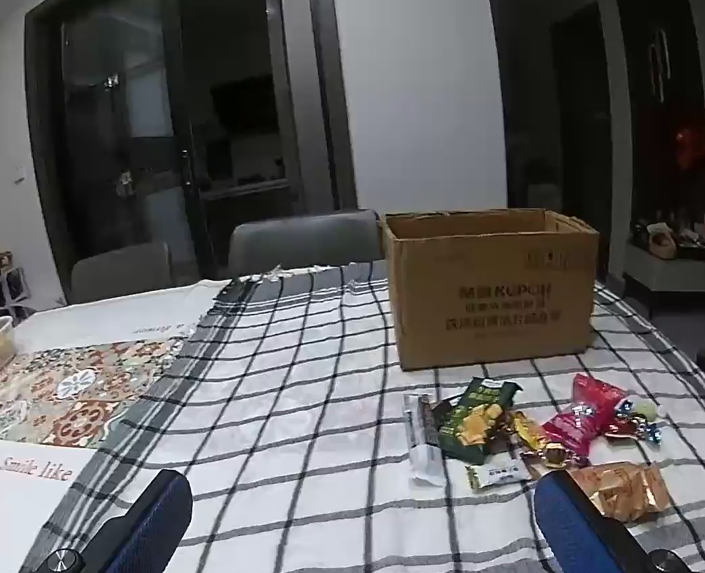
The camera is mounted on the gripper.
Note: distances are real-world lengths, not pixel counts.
What distance is there between the point at (x=419, y=486) and the point at (x=97, y=454)?
33.4 cm
Looking at this photo, would you say the point at (x=179, y=234) is nearer to the camera than the point at (x=97, y=454)? Return a boolean.
false
Compute the depth of the point at (x=399, y=48) in camera coordinates.
140.3 cm
distance camera the point at (x=211, y=547)
24.9 cm
Check the photo: how much farther is the point at (x=231, y=321) than the point at (x=419, y=486)?
38.7 cm
the depth at the point at (x=213, y=17)?
261.6 cm
